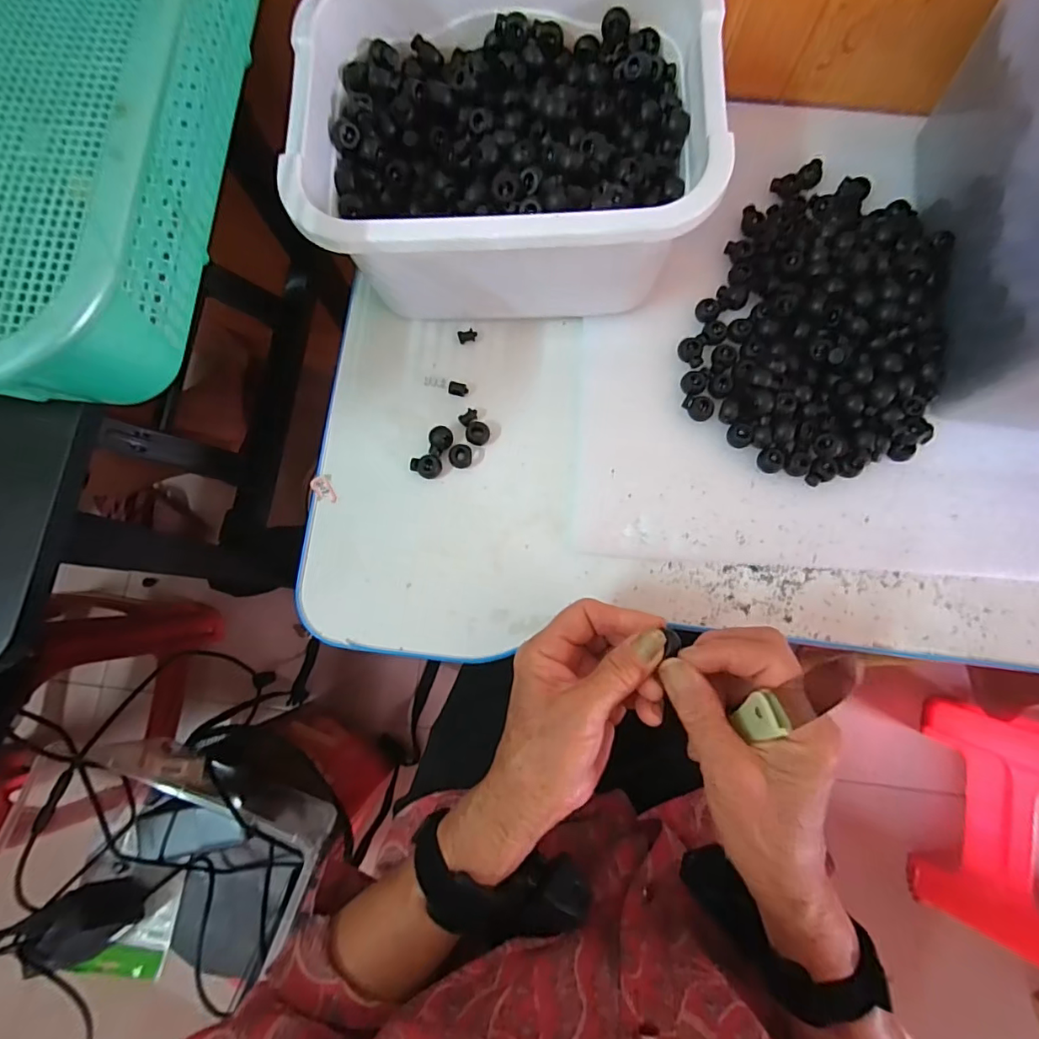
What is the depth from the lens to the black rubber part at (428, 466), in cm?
38.1
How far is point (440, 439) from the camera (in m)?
0.38
